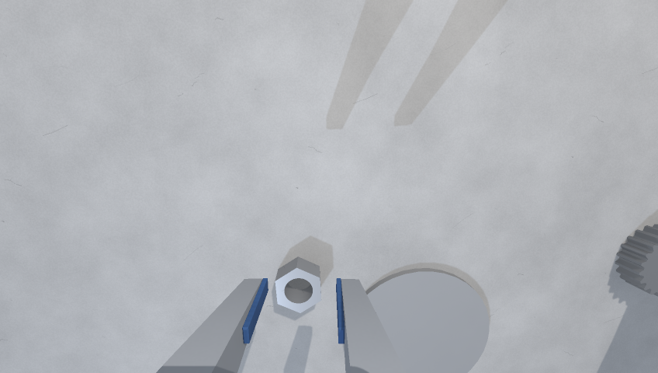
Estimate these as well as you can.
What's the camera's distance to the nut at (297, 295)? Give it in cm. approximately 16.5cm
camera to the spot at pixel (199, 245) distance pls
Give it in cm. approximately 16.1cm
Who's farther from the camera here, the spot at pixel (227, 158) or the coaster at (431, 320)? the coaster at (431, 320)
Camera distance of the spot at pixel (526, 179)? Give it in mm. approximately 163mm
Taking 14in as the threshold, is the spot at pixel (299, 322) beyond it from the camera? no
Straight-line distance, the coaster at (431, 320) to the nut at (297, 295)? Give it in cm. approximately 9.0cm
